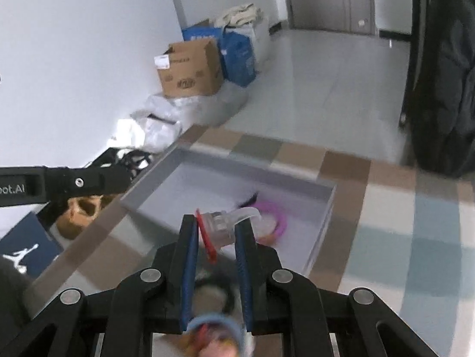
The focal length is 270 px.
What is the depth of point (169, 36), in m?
1.252
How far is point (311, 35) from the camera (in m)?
2.083
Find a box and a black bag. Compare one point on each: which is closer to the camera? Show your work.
Box: at (189, 69), depth ≈ 112.6 cm
Black bag: at (438, 109), depth ≈ 33.6 cm
Depths: 33.6 < 112.6
Closer to the camera: black bag
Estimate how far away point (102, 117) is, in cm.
106.7
